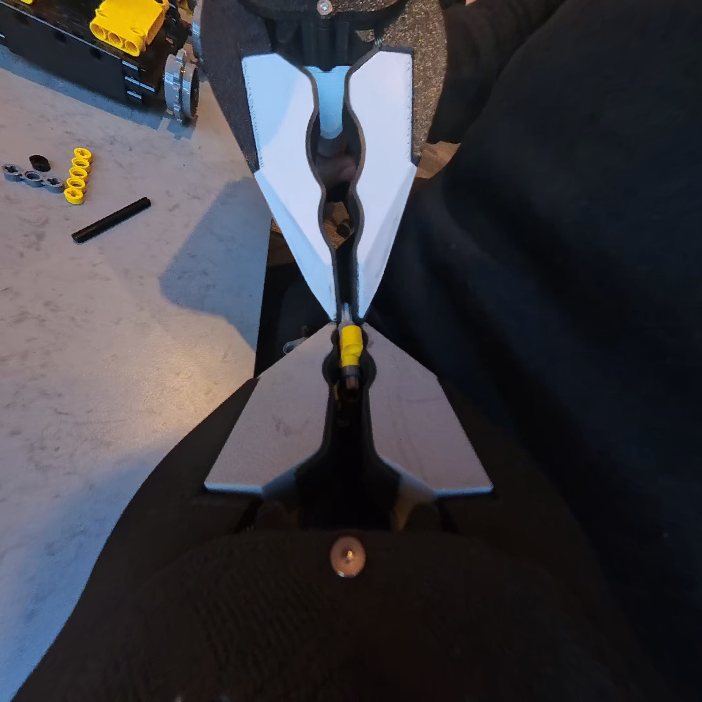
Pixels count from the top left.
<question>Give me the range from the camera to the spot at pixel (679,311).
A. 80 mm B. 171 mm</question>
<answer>A</answer>
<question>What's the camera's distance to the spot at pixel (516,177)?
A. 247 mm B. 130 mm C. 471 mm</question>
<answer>B</answer>
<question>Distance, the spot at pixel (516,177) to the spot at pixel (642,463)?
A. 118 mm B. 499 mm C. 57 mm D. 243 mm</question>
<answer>A</answer>
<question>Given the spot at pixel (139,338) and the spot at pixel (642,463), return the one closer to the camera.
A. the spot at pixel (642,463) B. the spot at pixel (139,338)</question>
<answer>A</answer>
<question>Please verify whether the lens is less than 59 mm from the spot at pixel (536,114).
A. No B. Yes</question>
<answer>A</answer>
